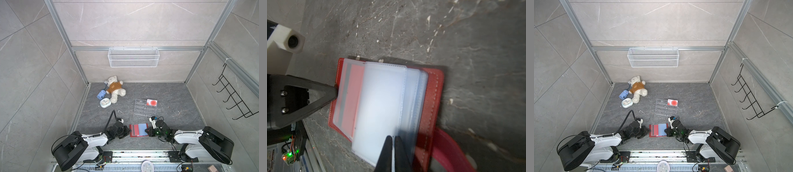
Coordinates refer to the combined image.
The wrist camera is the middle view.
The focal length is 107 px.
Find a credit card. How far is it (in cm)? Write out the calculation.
Location: (355, 91)
Endpoints: (342, 131), (354, 61)
Span in the image = sqrt((354 - 342)**2 + (131 - 61)**2) = 71 px
Real span ~ 9.4 cm
Depth = focal length * real span / span in the image = 107 * 9.4 / 71 = 14.2 cm
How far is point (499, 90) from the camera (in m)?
0.064
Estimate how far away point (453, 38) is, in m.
0.082
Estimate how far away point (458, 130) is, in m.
0.075
